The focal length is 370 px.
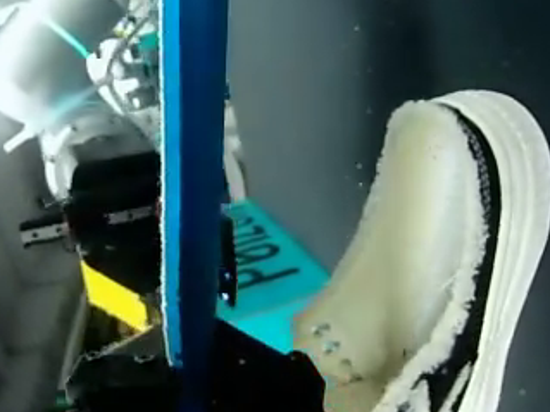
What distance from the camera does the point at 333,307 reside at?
184 mm

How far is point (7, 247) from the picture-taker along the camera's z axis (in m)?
3.187

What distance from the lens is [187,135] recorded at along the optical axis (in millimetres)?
62

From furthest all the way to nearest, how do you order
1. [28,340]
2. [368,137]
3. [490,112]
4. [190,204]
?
[28,340], [368,137], [490,112], [190,204]

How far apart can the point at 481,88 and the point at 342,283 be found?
4.65 inches

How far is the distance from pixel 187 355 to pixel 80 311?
14.762ft

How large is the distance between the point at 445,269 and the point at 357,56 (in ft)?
0.555

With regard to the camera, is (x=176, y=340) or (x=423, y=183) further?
(x=423, y=183)

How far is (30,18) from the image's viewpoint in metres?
0.236

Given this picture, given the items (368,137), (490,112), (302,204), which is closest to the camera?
(490,112)

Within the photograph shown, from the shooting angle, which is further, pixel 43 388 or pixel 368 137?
pixel 43 388

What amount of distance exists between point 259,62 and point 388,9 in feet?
0.950

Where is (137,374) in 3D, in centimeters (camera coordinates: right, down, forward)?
(-3.0, 4.0, 7.5)

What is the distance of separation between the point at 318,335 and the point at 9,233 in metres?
4.265

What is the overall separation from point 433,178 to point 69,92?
311 millimetres

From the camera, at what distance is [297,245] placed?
0.504 meters

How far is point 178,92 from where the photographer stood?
0.195ft

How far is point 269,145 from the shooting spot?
521 mm

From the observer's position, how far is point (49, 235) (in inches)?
7.01

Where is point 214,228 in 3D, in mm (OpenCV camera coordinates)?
(-12, 4, 72)

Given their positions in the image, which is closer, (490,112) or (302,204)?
(490,112)

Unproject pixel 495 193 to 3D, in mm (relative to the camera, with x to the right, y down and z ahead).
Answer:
(80, -3, 113)

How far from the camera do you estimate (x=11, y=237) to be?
328.4 cm
